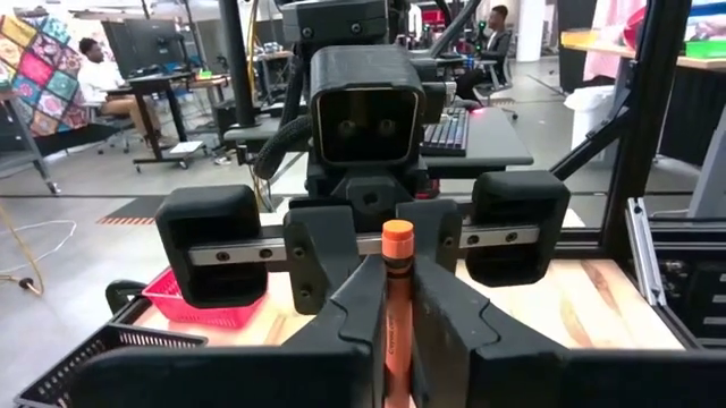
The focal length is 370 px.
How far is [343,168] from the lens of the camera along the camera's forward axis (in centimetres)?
18.0

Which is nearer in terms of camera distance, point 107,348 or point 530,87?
point 107,348

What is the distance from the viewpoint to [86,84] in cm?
399.4

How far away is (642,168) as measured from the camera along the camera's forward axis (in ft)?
1.67

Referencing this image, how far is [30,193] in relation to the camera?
11.923 feet

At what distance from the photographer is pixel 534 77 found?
216.07 inches

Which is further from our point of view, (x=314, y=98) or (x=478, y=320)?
(x=314, y=98)

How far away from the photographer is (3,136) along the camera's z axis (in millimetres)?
3428

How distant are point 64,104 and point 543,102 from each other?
5.89 m

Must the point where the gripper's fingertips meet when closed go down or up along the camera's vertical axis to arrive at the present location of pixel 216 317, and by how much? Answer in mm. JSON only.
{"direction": "down", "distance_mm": 134}

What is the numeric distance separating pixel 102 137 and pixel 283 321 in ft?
16.84

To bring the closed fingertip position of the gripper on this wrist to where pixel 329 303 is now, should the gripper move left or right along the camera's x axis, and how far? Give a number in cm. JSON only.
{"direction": "left", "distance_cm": 1.7}

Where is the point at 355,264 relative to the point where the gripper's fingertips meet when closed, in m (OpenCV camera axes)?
(-0.014, 0.004, 0.039)

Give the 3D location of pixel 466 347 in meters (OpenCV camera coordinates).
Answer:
(0.017, 0.023, 0.061)

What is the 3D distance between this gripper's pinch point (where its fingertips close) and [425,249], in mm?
45

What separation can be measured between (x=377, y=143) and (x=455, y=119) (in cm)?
101.6

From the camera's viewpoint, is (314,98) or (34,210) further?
(34,210)

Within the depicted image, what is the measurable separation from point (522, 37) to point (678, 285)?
5.91m

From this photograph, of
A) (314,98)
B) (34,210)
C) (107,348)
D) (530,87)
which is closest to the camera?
(314,98)

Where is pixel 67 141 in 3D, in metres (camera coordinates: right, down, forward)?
(-3.500, -0.776, 4.257)

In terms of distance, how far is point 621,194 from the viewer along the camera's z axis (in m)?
0.53

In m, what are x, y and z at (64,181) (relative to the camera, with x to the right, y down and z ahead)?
(-3.222, -0.271, 3.874)

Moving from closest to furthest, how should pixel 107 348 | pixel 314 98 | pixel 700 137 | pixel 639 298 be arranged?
pixel 314 98 < pixel 107 348 < pixel 639 298 < pixel 700 137

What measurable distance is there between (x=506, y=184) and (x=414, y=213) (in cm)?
4.7

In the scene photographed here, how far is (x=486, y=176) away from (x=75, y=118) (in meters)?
5.51

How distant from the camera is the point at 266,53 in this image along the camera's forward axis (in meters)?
5.07

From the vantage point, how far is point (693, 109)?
2.62 metres
